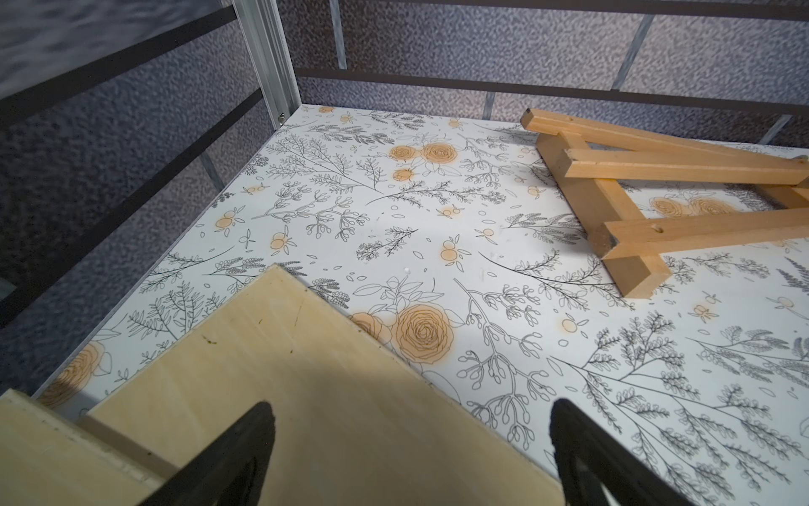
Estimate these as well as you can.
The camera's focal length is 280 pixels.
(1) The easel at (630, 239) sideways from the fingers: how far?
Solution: Maybe 0.137 metres to the right.
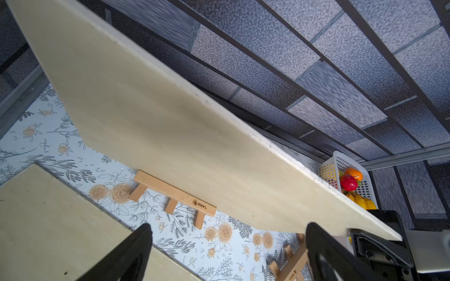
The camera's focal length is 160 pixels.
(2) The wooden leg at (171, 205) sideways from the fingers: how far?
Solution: Maybe 0.131 metres to the left.
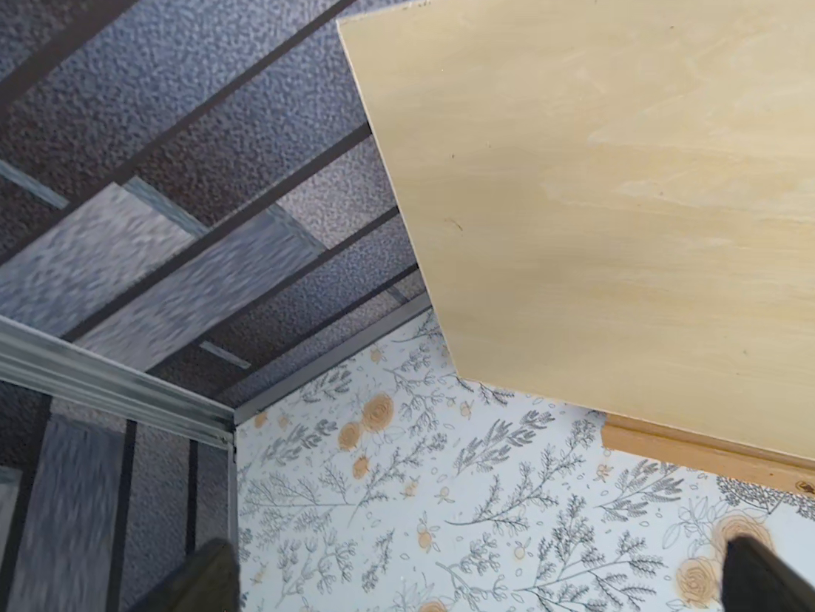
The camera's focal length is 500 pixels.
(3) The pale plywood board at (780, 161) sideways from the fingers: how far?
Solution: Maybe 0.147 metres to the right.
